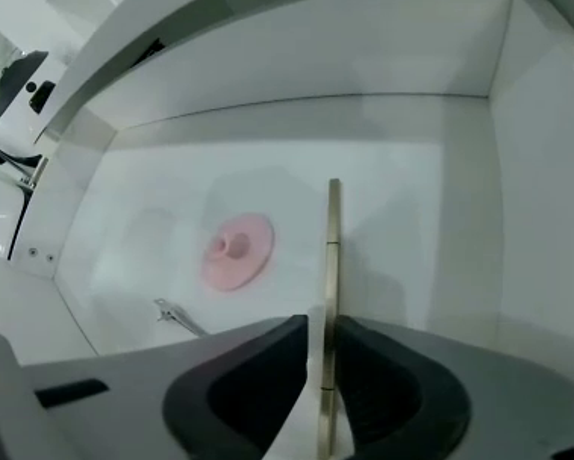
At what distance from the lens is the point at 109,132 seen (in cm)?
34.4

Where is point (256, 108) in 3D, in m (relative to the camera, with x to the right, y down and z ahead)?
(-0.031, -0.116, 0.201)

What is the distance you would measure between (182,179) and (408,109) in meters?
0.21

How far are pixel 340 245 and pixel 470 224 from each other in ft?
0.24

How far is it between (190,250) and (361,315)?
0.14 meters

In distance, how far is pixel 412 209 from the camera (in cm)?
11.7

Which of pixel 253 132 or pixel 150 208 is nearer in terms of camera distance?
pixel 253 132

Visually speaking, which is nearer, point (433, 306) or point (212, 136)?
point (433, 306)

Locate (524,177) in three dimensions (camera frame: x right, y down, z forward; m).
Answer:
(0.105, -0.021, 0.068)

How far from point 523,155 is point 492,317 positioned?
80 millimetres

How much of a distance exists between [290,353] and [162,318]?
0.12 metres

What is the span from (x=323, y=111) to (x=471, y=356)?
7.09 inches

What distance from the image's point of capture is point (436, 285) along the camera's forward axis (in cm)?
10.2

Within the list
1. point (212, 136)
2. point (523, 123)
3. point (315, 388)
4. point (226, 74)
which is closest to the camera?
point (523, 123)

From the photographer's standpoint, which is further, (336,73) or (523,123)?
(336,73)

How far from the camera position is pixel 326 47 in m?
0.12

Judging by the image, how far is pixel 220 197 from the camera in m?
0.18

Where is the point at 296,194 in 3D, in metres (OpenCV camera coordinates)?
(0.006, -0.024, 0.153)

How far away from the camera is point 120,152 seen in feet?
1.02

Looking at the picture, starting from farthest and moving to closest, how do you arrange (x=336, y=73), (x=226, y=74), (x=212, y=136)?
(x=212, y=136) > (x=226, y=74) > (x=336, y=73)

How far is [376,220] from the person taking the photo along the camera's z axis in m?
0.12

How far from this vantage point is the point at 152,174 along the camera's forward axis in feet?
0.79

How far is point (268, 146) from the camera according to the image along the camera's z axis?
0.18 metres
